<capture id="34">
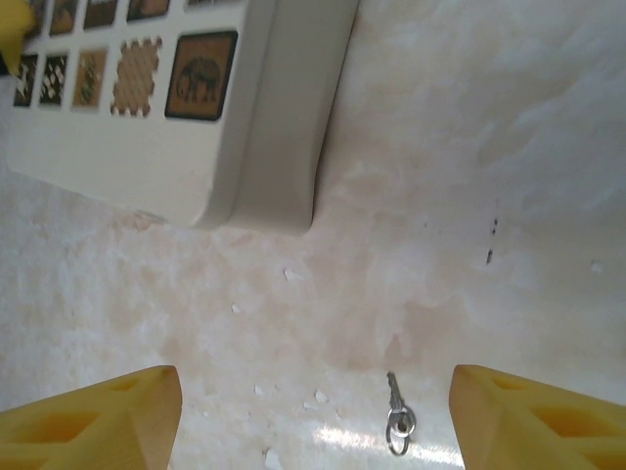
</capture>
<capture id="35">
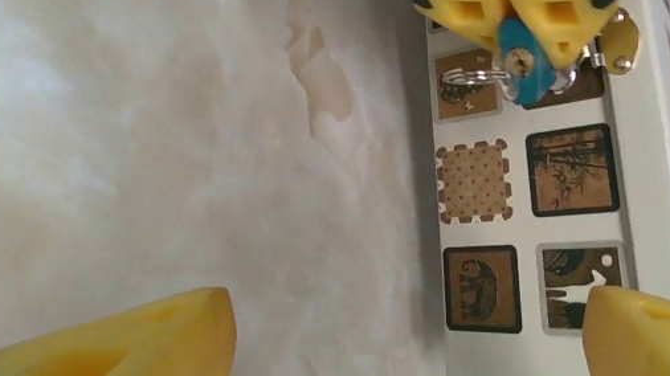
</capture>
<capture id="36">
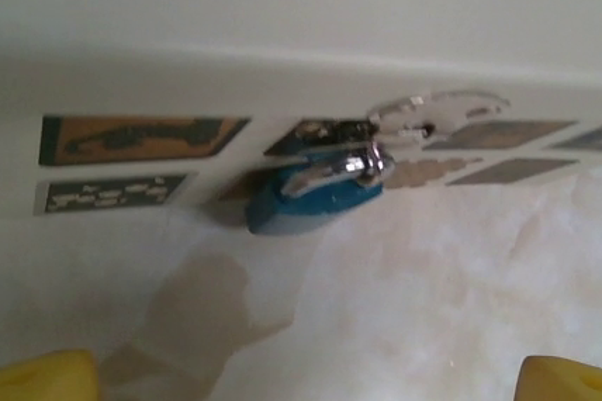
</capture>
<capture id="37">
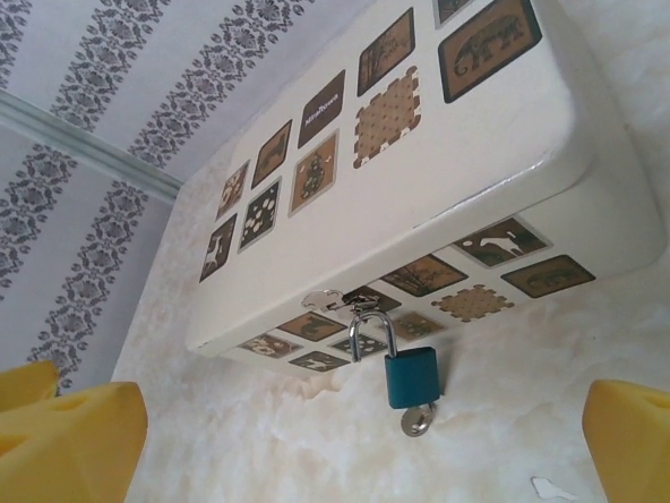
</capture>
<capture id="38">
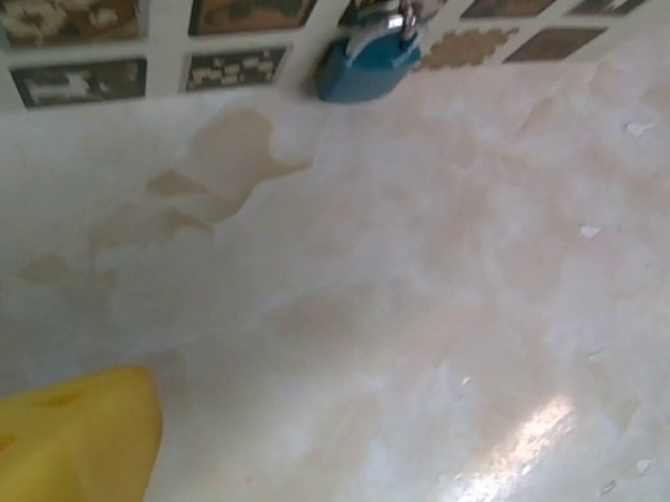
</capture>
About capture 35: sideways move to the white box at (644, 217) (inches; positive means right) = 2.8
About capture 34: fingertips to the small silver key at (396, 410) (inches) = 4.8
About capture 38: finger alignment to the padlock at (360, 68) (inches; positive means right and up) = -0.7, 1.0
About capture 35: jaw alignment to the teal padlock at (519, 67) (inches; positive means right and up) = 1.2, 0.9
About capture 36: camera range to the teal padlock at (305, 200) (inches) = 4.5
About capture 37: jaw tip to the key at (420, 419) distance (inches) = 5.4
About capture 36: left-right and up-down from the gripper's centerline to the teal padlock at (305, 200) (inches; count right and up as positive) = 0.0, 0.7
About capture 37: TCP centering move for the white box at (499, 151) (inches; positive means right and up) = 1.6, 1.4
